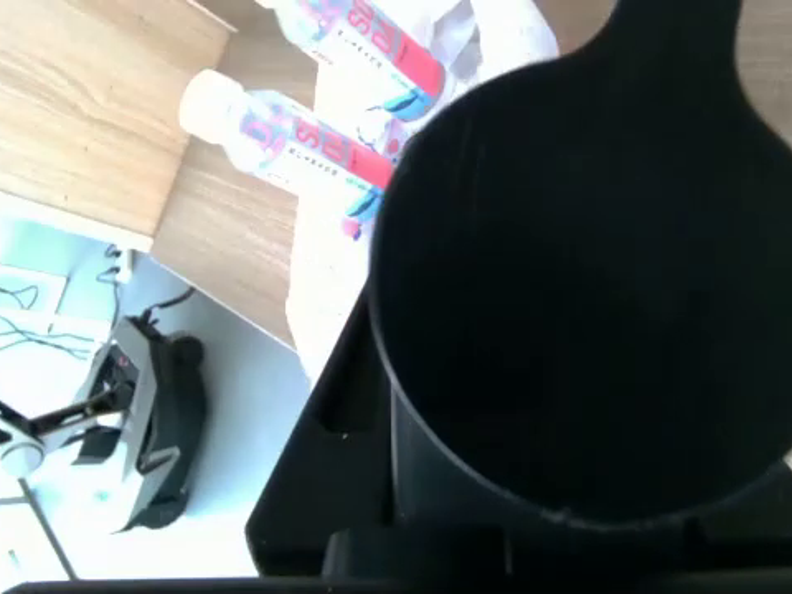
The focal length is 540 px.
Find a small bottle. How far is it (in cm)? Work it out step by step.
Pixel: (282, 147)
Endpoints: (264, 179), (306, 109)
Span in the image = sqrt((306 - 264)^2 + (179 - 109)^2) = 82 px
Real span: about 5.3 cm
Depth = focal length * real span / span in the image = 540 * 5.3 / 82 = 34.9 cm
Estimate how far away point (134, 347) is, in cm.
164.2
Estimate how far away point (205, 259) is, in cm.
63.1
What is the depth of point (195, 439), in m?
1.64
